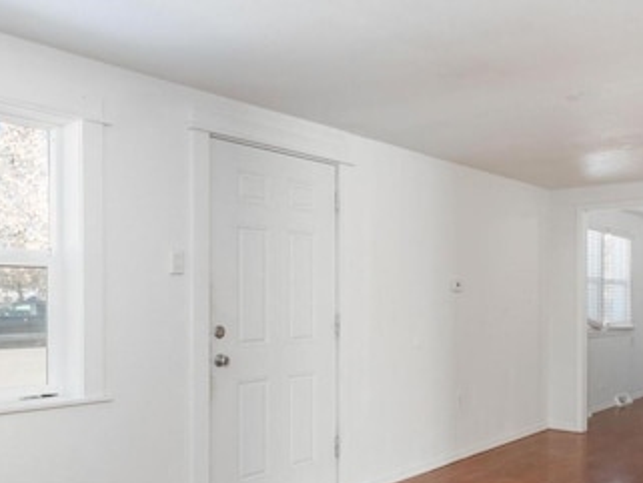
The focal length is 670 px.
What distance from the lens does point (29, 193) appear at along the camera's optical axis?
10.4 feet

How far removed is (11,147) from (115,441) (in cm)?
138

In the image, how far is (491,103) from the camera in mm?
3589

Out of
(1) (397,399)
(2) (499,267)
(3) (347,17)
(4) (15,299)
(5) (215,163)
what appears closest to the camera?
(3) (347,17)

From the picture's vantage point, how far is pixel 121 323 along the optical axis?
327cm

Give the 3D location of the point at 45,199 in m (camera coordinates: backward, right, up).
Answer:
(-3.22, -1.22, 0.17)

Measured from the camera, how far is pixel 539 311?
6100 mm

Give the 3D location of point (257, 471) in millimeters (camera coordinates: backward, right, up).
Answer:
(-3763, -353, -1315)

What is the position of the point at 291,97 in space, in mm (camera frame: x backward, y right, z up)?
(-3667, -137, 749)

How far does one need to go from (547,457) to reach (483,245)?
5.92ft

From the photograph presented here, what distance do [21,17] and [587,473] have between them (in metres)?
4.33

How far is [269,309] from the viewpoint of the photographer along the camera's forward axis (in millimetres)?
3910

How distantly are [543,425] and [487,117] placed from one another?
3.52 meters

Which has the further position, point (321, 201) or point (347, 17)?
point (321, 201)

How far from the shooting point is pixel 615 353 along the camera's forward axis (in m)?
7.52

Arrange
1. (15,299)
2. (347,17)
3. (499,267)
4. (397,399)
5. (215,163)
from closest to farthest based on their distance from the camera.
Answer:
1. (347,17)
2. (15,299)
3. (215,163)
4. (397,399)
5. (499,267)

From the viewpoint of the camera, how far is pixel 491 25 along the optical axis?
2.59 meters

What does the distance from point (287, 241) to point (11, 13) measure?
180 centimetres

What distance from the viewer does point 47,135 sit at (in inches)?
128

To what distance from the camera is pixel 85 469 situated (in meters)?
3.08

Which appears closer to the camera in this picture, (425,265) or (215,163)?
(215,163)

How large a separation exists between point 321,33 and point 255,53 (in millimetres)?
385

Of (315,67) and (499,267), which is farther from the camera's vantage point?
(499,267)
